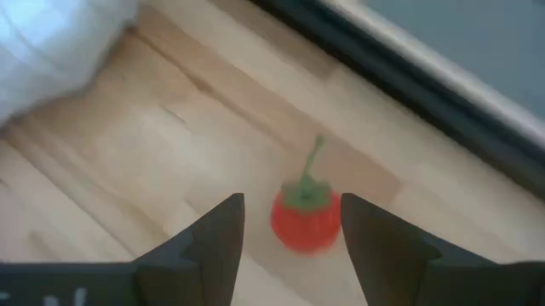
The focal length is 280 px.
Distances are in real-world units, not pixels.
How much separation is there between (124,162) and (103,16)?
88 mm

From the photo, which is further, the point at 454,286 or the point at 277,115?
the point at 277,115

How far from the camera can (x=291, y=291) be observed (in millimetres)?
166

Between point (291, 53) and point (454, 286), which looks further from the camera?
point (291, 53)

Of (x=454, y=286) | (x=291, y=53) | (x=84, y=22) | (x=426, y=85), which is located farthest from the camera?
(x=291, y=53)

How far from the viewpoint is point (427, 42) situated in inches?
6.97

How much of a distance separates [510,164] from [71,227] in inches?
10.79

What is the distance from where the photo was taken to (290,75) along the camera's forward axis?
18.1 centimetres

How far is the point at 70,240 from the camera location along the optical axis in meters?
0.180

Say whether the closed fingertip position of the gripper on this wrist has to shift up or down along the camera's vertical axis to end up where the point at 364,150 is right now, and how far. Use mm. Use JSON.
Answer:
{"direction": "up", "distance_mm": 20}

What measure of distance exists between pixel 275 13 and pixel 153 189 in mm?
142

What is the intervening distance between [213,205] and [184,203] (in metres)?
0.019

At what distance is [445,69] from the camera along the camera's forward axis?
16.7cm

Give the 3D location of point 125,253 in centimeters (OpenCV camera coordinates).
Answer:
(-9.3, 6.4, 17.6)

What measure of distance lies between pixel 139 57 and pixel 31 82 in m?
0.064

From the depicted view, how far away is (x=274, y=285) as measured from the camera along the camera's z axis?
167mm

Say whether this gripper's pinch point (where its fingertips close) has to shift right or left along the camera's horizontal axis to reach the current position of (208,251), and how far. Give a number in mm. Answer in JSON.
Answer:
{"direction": "left", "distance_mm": 24}

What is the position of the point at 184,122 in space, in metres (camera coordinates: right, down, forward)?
(-0.057, -0.021, 0.183)

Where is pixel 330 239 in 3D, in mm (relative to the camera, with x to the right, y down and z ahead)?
(31, 44, 140)

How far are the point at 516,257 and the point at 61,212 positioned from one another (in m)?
0.284

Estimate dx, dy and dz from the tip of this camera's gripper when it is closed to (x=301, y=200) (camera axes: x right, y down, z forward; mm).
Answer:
(5, 5, 29)

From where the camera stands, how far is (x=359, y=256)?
0.289ft

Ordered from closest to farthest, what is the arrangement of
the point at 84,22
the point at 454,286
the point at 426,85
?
the point at 454,286 → the point at 84,22 → the point at 426,85

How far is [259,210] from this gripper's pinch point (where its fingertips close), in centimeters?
6.8

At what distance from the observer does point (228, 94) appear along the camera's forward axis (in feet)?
0.601

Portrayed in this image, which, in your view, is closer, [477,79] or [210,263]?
[210,263]

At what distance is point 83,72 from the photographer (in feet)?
0.551
